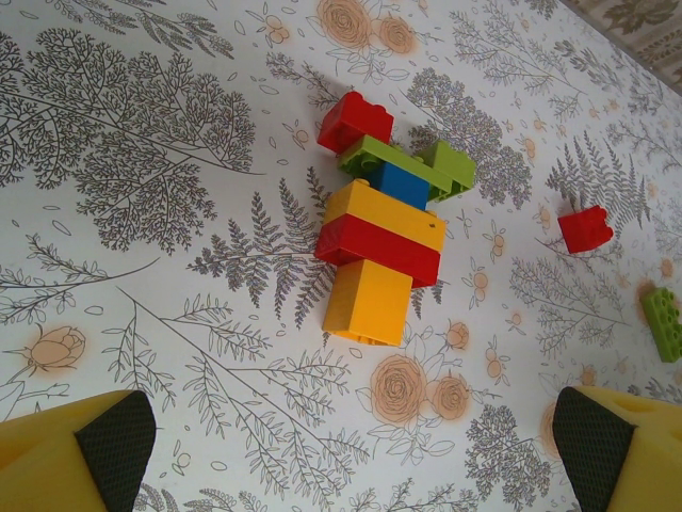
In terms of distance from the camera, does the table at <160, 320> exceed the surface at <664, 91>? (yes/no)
No
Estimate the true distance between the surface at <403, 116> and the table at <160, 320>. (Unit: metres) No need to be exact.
0.20 metres
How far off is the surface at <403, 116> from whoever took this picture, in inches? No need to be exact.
11 inches
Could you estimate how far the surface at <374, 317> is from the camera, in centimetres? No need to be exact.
21 centimetres
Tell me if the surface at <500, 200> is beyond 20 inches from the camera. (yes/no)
No
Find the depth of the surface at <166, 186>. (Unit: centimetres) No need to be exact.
21 centimetres
